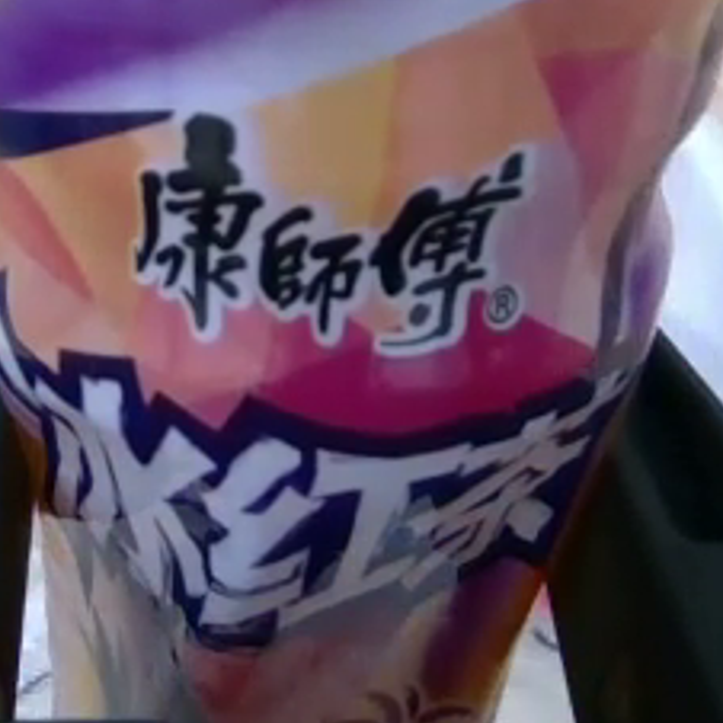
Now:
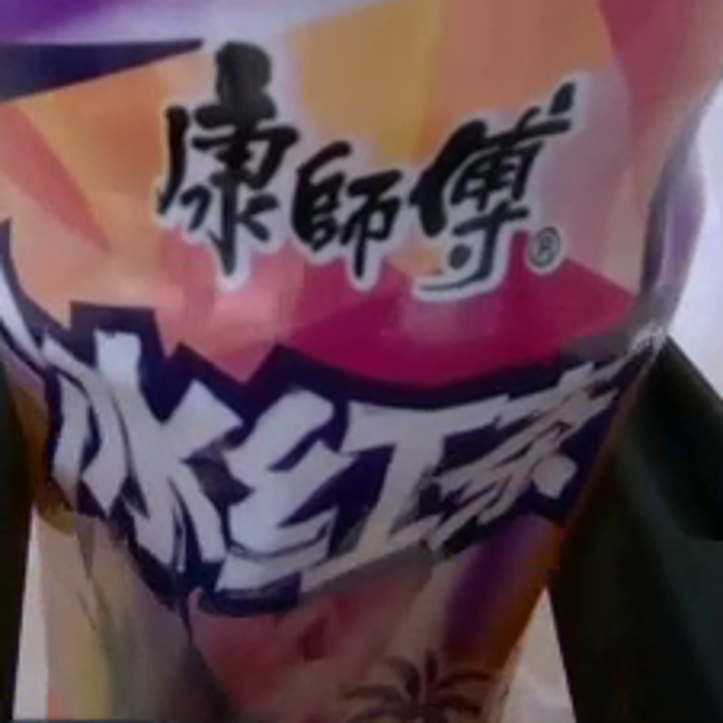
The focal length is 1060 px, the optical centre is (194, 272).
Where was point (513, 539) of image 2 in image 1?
on the gripper
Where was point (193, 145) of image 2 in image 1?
moved
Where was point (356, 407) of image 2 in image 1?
moved
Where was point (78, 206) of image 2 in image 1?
moved
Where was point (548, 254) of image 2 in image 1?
moved
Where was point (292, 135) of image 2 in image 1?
moved
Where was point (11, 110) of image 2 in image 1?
moved
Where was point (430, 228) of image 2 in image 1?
moved
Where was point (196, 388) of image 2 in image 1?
moved
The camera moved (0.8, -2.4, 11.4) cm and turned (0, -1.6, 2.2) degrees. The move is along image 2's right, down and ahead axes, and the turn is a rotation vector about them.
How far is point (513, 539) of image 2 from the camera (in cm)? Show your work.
Same point in image 1: it moves with the camera, so can't triangulate
Depth by eye ~ 8.5 cm
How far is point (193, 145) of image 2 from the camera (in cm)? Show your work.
Same point in image 1: it moved, so can't triangulate
Depth by eye ~ 6.3 cm
